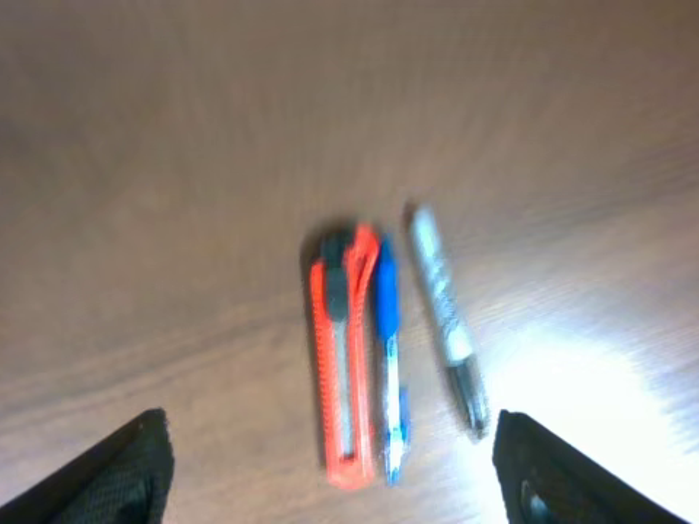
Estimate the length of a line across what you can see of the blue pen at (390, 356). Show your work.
Physical span: about 14.0 cm
Edge pixels: (384, 239), (398, 479)
Apparent span = sqrt((398 - 384)^2 + (479 - 239)^2) = 240 px
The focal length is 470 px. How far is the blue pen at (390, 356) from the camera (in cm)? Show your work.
Distance = focal length * physical span / apparent span = 470 * 14.0 / 240 = 27.4 cm
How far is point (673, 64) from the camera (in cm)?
27.1
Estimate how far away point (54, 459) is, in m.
0.267
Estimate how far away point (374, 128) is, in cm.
26.5
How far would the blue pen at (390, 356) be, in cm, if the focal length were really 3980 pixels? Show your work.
Distance = focal length * physical span / apparent span = 3980 * 14.0 / 240 = 232.2 cm
